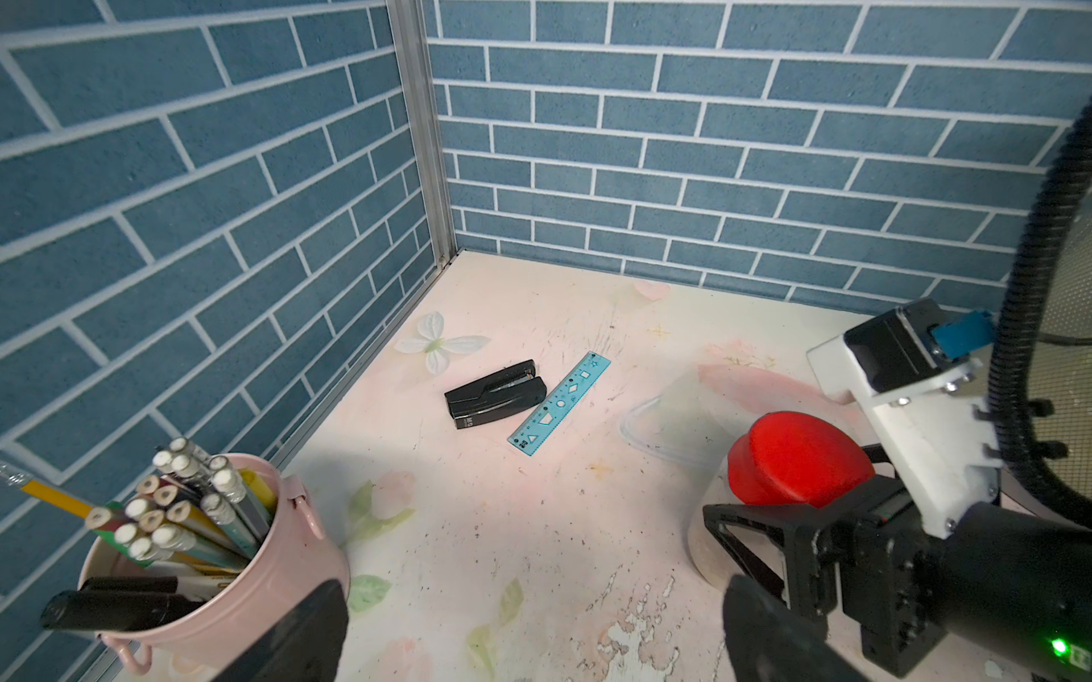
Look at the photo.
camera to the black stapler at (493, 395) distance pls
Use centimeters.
around 39.1 centimeters
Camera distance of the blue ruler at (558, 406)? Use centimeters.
around 41.1 centimeters
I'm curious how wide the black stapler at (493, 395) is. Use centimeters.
around 4.5 centimeters
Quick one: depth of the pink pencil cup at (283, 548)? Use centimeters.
around 22.0 centimeters
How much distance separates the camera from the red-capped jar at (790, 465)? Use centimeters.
around 20.9 centimeters
